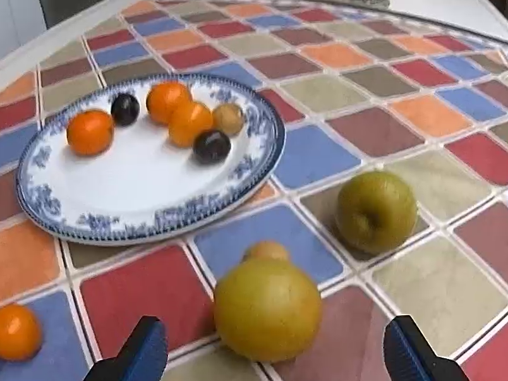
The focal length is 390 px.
- What is the distance between the camera and the blue-and-white plate at 145,189? Give it in centimeters.
= 26.4
- Ignore everything else; how wide is the big yellow-green fruit at 268,306? Give it in centimeters.
= 4.7
- How far into the scene is the big yellow-green fruit at 268,306, counting from the camera? Give it in centimeters.
= 15.9
